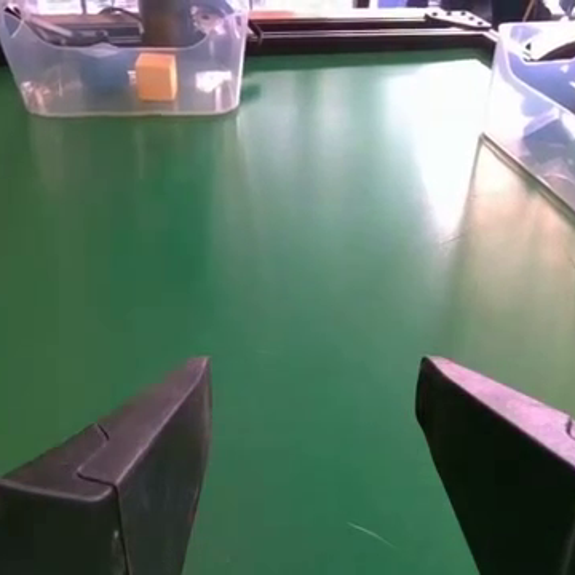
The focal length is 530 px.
is the block at <155, 64> thinner than 6 cm across
Return a boolean.
Answer: True
Can you tell how far the block at <155, 64> is from the camera? Use a full sentence.
Answer: The estimated depth of the block at <155, 64> from the camera is 42.3 cm.
